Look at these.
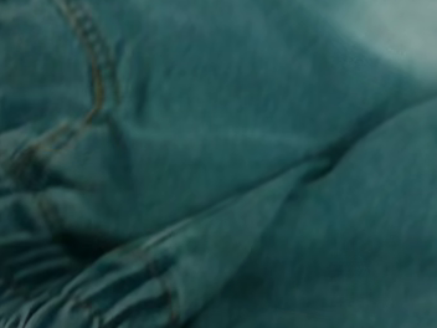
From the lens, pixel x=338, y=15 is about 0.371 metres away.
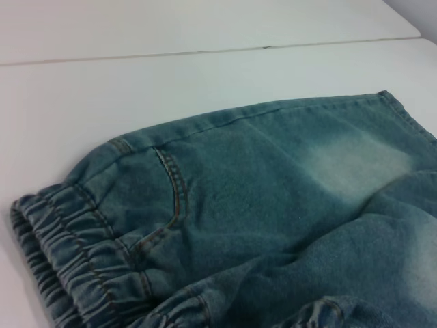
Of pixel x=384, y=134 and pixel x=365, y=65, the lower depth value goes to pixel x=384, y=134.
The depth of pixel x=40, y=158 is 0.293 metres.
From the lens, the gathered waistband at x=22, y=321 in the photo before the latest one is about 0.198 metres away.
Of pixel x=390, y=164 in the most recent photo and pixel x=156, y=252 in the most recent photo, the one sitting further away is pixel x=390, y=164 in the most recent photo.
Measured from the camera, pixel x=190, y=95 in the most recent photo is 0.405 metres away.
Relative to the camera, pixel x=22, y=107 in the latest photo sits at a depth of 0.318 metres.
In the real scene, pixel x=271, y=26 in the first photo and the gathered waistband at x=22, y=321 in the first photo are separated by 0.193 metres, point to point.
